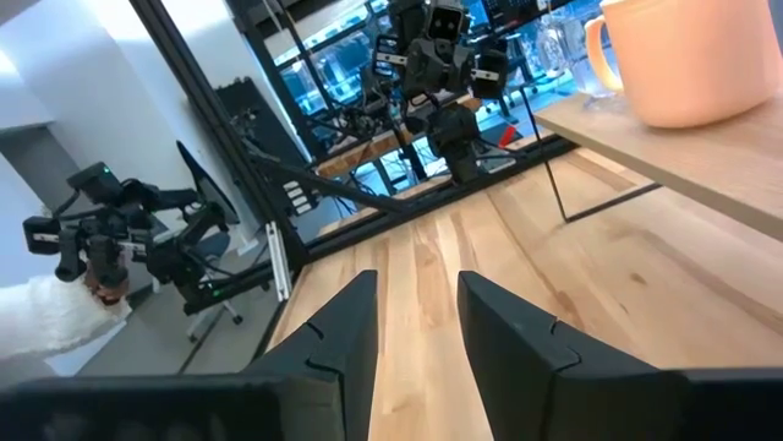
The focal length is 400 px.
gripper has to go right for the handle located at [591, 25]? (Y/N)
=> Y.
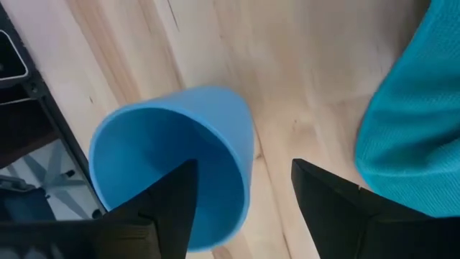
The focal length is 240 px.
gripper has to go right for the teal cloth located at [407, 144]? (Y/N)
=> Y.
